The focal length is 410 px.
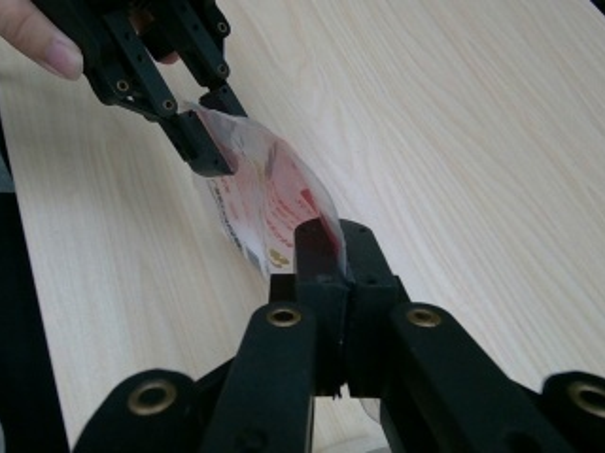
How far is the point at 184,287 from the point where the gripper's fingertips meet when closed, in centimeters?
18.8

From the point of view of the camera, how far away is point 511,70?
398 mm

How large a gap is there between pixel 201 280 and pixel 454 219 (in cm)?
19.8

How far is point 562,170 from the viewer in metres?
0.357

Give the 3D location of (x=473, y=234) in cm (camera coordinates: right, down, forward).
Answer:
(13.2, 0.7, 32.0)

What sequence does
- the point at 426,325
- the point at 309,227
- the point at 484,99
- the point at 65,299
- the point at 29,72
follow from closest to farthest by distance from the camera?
the point at 426,325, the point at 309,227, the point at 65,299, the point at 29,72, the point at 484,99

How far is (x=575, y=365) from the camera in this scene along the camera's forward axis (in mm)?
289

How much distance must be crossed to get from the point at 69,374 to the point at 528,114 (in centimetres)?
42.1

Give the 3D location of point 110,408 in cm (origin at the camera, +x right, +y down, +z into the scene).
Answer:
(-2.5, 2.4, 5.3)

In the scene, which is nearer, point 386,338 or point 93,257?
point 386,338

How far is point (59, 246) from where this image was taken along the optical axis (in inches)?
10.88

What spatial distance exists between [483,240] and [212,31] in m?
0.242

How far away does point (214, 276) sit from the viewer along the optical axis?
0.282 meters

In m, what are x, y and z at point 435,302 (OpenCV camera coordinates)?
(0.095, 0.055, 0.294)

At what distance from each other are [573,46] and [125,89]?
44.6cm

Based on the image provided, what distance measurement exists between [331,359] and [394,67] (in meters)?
0.355

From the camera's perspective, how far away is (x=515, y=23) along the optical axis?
1.400 feet

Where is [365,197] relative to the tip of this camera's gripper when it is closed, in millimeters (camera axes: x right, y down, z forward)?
(43, -29, 209)

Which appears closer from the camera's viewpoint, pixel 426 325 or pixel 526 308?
pixel 426 325

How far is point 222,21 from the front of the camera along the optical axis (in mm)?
218

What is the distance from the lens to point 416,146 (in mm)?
347

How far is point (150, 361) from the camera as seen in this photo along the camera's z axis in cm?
25.5

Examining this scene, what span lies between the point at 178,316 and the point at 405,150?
22.1 centimetres

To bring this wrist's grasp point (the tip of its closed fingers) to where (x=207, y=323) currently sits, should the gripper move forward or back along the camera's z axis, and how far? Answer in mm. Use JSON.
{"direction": "forward", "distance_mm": 156}

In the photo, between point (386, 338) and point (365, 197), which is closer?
point (386, 338)

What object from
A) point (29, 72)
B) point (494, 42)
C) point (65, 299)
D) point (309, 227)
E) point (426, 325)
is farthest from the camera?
point (494, 42)

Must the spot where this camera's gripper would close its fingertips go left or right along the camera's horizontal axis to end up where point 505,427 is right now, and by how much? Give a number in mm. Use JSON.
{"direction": "right", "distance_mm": 18}
